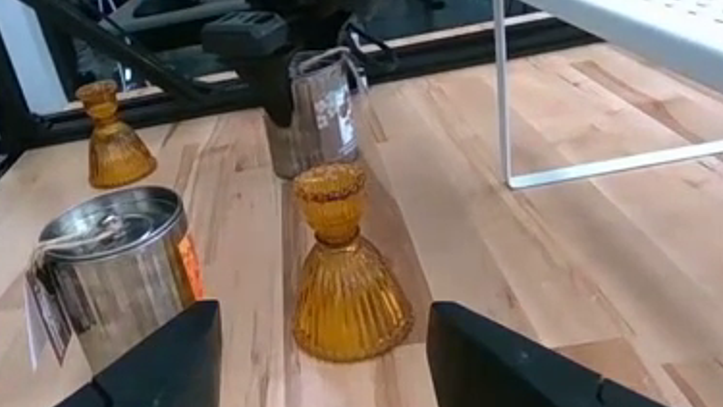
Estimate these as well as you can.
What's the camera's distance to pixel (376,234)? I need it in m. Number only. 0.447
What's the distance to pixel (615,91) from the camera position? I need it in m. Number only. 0.623
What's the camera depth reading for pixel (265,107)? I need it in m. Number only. 0.504
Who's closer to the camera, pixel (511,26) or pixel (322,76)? pixel (322,76)
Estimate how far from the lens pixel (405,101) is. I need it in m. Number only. 0.680
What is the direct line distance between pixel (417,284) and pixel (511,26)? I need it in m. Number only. 0.490
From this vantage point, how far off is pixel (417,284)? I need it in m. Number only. 0.387
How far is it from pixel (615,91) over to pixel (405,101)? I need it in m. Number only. 0.198
